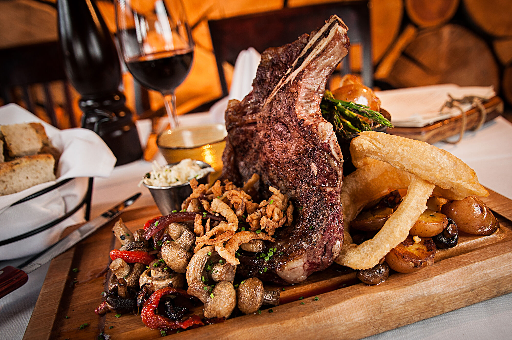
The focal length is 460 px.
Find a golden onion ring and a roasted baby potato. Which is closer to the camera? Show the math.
Golden onion ring: pixel (418, 162), depth: about 34.4 cm
Roasted baby potato: pixel (471, 215), depth: about 38.0 cm
Depths: 34.4 < 38.0
Closer: golden onion ring
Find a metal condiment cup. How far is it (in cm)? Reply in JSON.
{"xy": [174, 192], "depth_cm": 45.0}
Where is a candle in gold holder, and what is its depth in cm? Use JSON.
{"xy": [195, 145], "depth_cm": 54.2}
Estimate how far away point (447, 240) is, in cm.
37.3
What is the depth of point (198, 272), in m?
0.36
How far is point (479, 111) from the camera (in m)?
0.61
